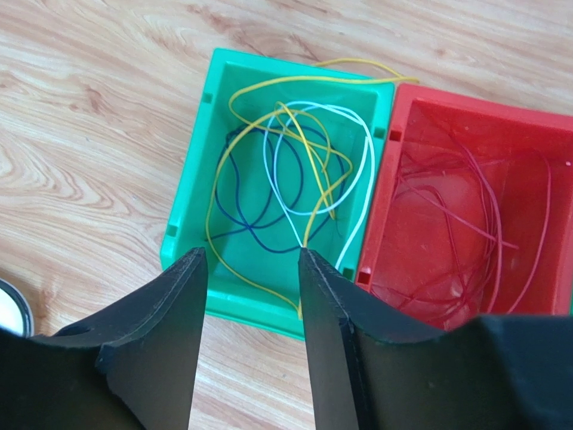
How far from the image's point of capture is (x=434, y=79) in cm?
32.8

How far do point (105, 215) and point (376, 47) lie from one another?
272 millimetres

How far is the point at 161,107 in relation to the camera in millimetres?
328

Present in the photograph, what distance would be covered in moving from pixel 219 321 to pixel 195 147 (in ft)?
0.480

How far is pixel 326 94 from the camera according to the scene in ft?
0.865

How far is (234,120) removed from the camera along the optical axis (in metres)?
0.294

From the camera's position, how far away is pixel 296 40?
1.090 feet

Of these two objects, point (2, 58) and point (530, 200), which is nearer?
point (530, 200)

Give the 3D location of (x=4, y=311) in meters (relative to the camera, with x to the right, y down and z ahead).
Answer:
(-0.240, 0.082, 0.305)

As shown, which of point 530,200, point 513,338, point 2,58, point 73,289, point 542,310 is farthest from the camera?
point 2,58

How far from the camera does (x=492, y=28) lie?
332 millimetres

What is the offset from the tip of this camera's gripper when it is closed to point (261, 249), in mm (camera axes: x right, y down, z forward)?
(-7, 12, 164)

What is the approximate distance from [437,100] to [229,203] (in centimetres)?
16.8

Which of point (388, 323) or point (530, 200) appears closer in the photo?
point (388, 323)

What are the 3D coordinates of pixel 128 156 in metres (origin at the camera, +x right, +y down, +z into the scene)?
(-0.138, -0.051, 0.324)

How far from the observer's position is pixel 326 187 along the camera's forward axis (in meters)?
0.314

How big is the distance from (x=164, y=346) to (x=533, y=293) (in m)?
0.242

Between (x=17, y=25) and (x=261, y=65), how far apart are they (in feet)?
0.863

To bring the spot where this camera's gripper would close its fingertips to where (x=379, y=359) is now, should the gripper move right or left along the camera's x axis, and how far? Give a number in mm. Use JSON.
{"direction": "right", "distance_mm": 27}

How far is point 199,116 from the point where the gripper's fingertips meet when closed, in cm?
13.2

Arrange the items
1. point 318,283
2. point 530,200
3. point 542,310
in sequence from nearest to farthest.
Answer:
1. point 318,283
2. point 542,310
3. point 530,200

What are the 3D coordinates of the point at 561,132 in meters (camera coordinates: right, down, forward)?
(0.161, -0.048, 0.239)

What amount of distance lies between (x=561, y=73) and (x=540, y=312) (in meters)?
0.207

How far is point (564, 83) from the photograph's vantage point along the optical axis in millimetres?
327

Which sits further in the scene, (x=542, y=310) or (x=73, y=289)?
(x=73, y=289)

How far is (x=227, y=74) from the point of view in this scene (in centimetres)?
25.5

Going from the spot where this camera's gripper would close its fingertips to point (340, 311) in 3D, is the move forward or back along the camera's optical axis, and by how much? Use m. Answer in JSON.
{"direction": "back", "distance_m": 0.063}
